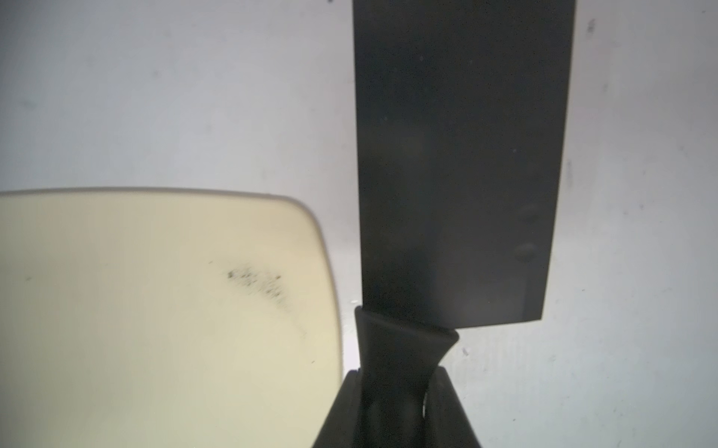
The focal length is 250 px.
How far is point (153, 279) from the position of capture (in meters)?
0.160

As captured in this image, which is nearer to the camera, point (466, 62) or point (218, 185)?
point (466, 62)

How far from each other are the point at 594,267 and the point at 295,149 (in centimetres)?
20.1

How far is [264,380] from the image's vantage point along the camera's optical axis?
168 millimetres

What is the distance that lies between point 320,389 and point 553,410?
16.3cm

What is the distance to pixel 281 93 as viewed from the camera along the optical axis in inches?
5.83

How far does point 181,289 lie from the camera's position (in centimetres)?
16.0

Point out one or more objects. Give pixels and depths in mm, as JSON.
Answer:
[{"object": "knife", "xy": [458, 154], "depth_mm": 88}, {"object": "cutting board", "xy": [155, 310], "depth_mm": 162}]

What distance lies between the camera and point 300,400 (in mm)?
170

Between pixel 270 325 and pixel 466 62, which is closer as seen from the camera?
pixel 466 62

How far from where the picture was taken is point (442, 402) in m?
0.068

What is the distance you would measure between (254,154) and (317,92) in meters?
0.051

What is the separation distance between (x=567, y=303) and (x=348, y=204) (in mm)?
154

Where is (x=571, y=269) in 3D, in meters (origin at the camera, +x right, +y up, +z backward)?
(0.131, -0.024, -0.161)

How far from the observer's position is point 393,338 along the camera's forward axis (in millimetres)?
79

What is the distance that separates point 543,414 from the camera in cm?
17.6

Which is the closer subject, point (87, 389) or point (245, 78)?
point (245, 78)

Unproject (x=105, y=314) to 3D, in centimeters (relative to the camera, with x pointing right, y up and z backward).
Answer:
(-16.9, -5.1, -16.2)
